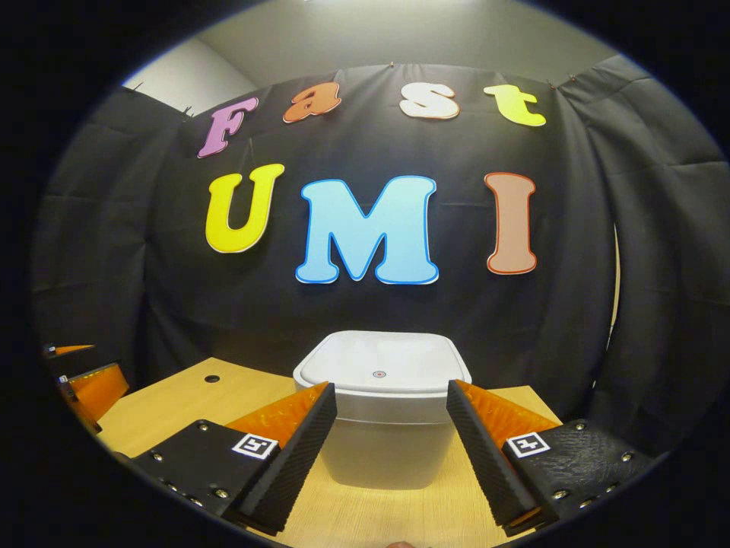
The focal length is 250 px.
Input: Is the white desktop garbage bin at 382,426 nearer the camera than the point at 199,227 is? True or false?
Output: true
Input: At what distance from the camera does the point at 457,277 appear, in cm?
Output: approx. 55.2 cm
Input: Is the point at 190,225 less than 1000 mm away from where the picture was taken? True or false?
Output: true
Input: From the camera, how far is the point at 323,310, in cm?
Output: approx. 61.5 cm
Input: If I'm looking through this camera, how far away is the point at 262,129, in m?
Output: approx. 0.658 m
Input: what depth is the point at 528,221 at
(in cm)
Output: approx. 51.5 cm
